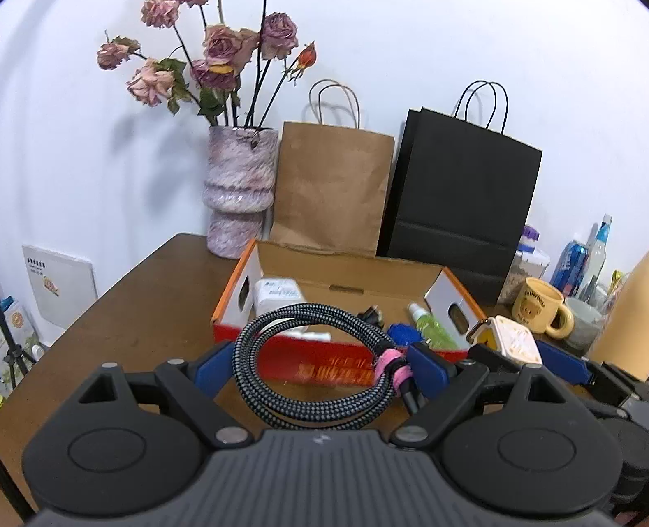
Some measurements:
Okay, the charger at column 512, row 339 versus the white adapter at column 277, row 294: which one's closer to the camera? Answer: charger
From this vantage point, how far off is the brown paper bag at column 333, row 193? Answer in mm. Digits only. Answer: 545
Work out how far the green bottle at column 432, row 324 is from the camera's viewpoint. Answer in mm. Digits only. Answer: 422
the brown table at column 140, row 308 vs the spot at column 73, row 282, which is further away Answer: spot at column 73, row 282
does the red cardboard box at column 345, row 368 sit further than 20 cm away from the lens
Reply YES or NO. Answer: YES
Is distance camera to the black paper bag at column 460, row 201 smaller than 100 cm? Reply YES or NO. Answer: YES
